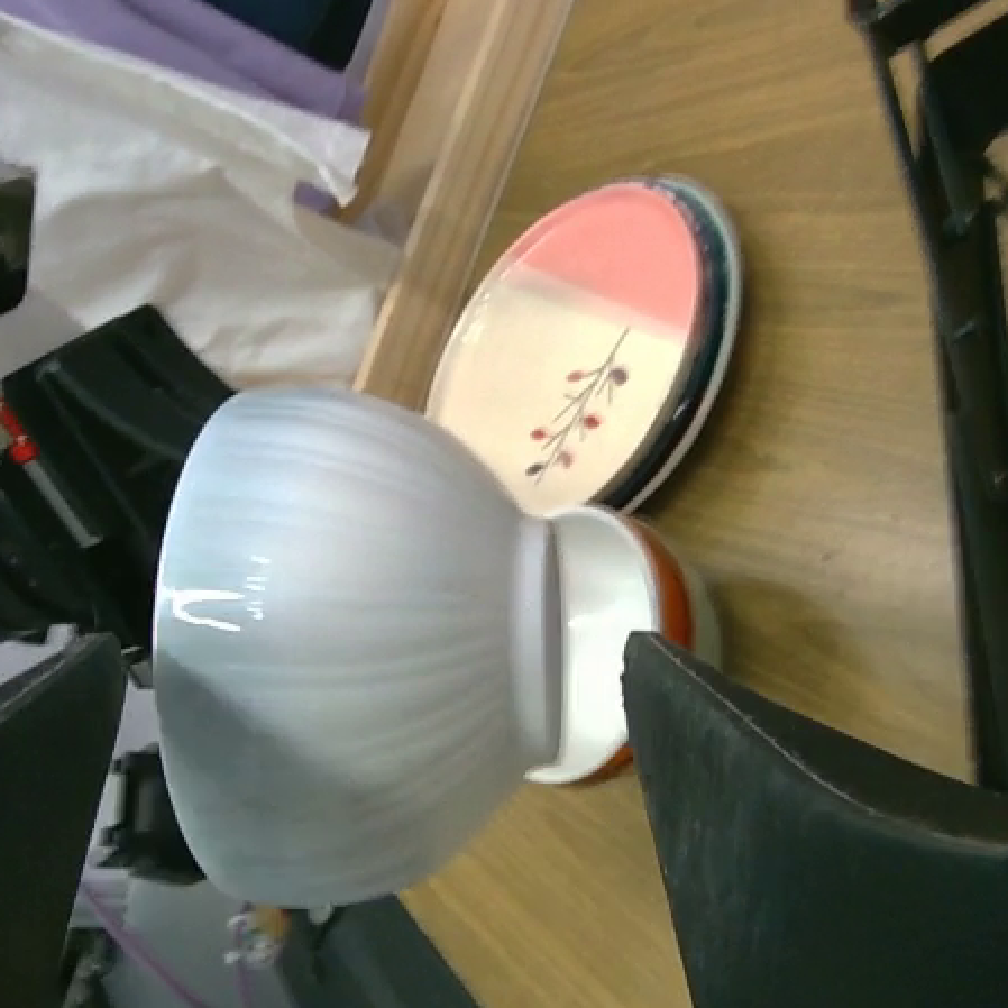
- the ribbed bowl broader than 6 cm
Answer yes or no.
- Yes.
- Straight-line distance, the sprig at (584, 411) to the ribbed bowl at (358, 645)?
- 33.0 cm.
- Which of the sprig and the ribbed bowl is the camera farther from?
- The sprig.
